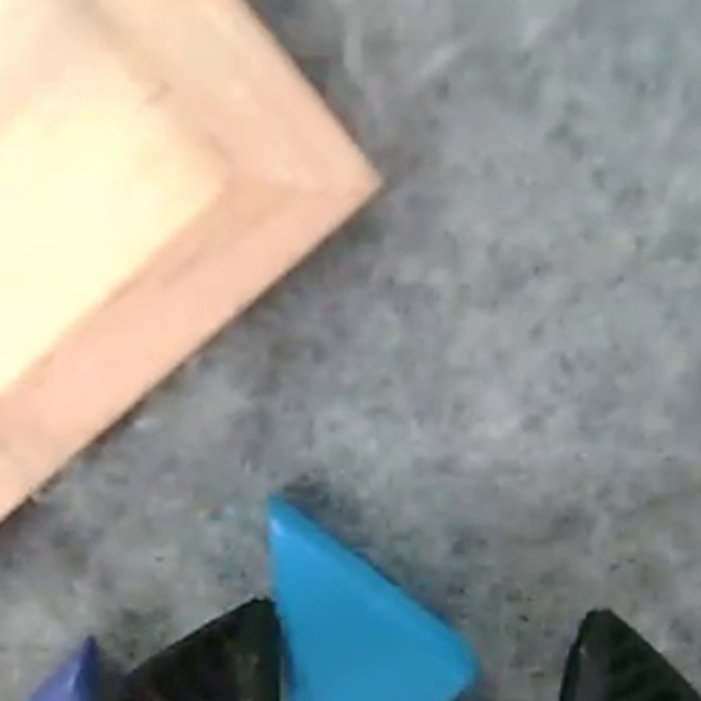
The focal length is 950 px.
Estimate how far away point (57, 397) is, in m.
0.101
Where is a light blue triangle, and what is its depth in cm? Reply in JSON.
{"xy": [378, 664], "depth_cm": 11.9}
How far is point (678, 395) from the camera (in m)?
0.115
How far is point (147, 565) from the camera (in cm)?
12.1
